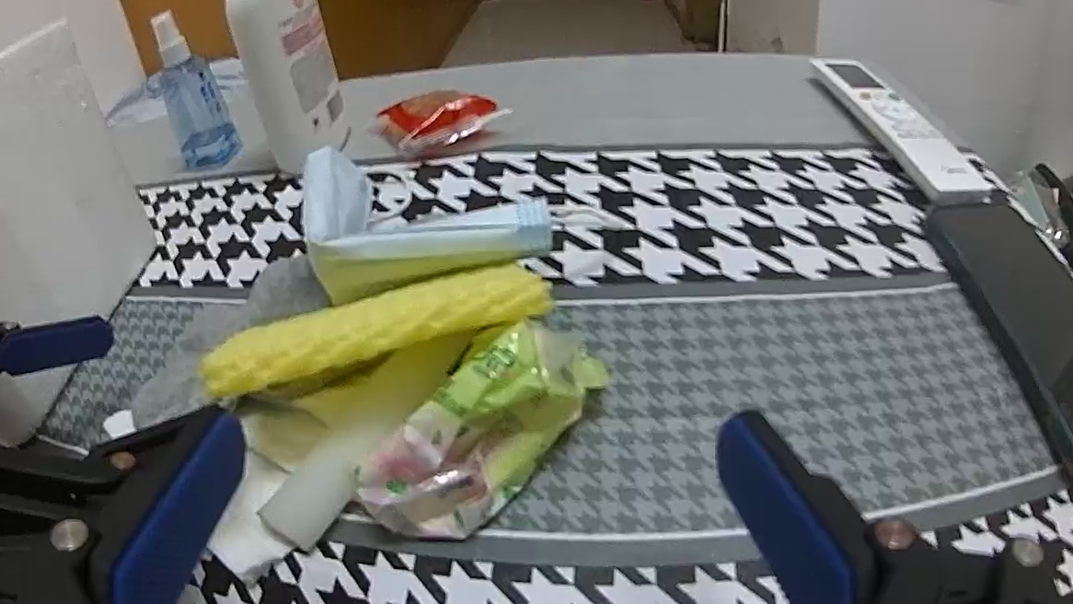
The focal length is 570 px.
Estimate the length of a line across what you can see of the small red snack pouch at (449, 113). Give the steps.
Physical size: about 7.6 cm
Edge pixels: (385, 137), (490, 99)
Size in pixels = sqrt((490 - 385)^2 + (137 - 99)^2) = 112 px
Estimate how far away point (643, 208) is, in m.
0.280
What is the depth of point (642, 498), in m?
0.162
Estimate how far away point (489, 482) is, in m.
0.161
